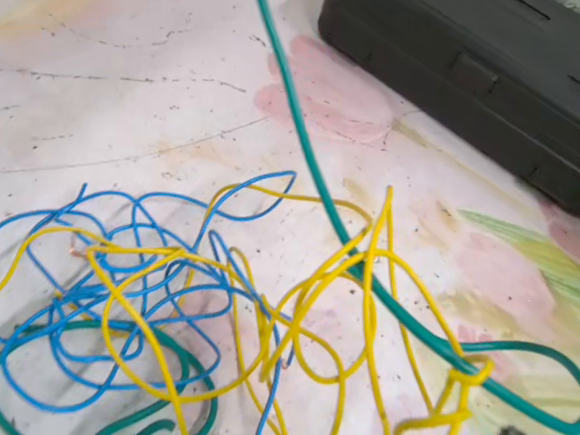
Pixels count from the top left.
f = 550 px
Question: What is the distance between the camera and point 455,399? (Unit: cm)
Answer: 27.9

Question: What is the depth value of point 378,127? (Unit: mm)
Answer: 379

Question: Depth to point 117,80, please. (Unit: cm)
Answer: 31.9

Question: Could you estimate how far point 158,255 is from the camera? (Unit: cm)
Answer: 25.9

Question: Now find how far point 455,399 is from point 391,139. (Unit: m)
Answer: 0.163

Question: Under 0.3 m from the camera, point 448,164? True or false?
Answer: False

